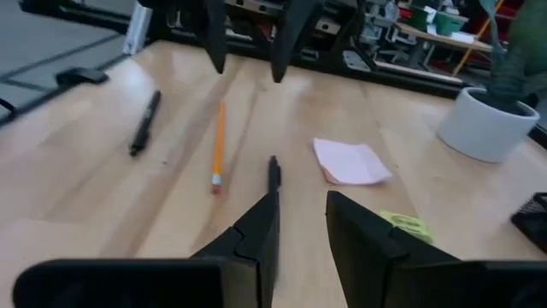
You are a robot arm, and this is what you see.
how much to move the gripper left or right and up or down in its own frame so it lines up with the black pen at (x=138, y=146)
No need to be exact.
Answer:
Left by 15 centimetres; down by 3 centimetres
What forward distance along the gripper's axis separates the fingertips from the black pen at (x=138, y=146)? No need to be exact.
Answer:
Approximately 16 centimetres
